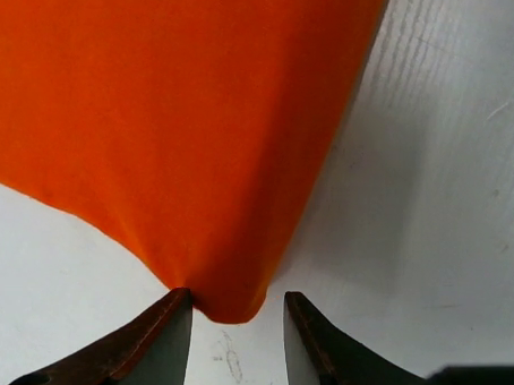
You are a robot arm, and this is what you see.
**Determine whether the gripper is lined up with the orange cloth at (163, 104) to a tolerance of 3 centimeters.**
no

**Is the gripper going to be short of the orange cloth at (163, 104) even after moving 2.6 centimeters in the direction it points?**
yes

